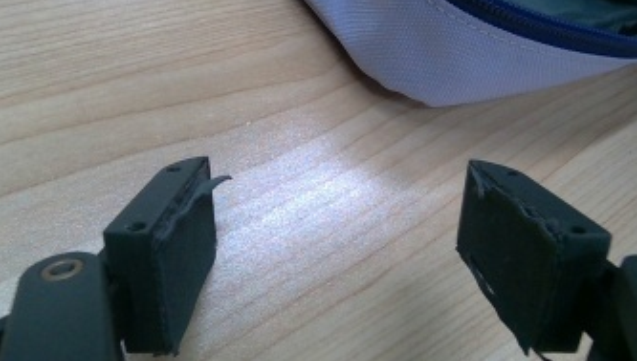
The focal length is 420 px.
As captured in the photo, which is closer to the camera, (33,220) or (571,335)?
(571,335)

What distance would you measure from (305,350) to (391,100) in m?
0.089

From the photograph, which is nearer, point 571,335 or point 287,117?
point 571,335

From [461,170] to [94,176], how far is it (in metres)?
0.111

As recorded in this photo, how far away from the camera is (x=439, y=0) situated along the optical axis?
4.33 inches

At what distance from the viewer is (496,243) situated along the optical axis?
85 mm

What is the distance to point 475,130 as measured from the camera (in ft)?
0.495

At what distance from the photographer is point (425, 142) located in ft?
0.464

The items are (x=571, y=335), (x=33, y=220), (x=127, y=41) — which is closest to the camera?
(x=571, y=335)

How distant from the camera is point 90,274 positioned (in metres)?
0.063

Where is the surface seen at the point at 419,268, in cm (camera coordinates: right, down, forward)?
(2.9, 2.5, 11.8)

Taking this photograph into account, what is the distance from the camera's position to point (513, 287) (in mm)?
79

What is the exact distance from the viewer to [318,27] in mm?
153

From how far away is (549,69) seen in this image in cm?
13.3

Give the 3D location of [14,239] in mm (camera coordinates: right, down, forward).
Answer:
(-70, 14, 93)

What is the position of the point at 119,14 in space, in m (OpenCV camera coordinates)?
(-0.063, -0.052, 0.131)

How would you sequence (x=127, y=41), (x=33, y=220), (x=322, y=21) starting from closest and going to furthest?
(x=33, y=220) < (x=127, y=41) < (x=322, y=21)

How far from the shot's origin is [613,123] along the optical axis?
17.6cm

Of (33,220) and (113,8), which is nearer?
(33,220)

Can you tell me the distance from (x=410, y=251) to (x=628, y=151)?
0.116 meters

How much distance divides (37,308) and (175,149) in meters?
0.064

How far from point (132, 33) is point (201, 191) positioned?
2.91 inches

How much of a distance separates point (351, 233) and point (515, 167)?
71 mm
